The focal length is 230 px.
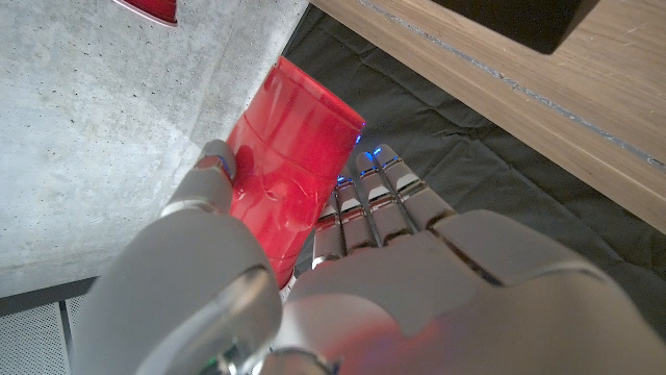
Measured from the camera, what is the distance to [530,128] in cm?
45.3

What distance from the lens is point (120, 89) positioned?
78.1 centimetres

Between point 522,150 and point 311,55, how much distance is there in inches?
29.52

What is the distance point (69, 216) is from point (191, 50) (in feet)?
2.582

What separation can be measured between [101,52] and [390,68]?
2.887ft

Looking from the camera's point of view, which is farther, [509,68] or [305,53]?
[305,53]

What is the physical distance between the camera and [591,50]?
20.2 centimetres

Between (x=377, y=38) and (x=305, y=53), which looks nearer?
(x=377, y=38)

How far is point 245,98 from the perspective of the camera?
43.21 inches

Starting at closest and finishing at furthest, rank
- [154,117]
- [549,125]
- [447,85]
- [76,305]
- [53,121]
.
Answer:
1. [549,125]
2. [447,85]
3. [53,121]
4. [154,117]
5. [76,305]

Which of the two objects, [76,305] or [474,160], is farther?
[76,305]

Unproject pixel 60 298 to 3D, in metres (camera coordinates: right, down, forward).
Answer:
(-1.236, 0.445, 1.073)

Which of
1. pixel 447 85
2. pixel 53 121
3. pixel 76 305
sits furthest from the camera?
pixel 76 305

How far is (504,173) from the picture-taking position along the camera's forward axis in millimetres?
587

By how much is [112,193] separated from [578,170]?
59.54 inches

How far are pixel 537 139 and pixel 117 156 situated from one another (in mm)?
1330

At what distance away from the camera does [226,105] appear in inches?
41.85

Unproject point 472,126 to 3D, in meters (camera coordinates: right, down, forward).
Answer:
(0.387, -0.165, 0.618)

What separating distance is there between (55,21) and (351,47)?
81.8 centimetres

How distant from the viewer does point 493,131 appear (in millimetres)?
594

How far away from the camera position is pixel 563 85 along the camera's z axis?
269 mm

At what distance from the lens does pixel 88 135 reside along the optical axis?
2.647 feet

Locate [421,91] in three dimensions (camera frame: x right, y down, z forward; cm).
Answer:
(27.7, -27.8, 68.3)
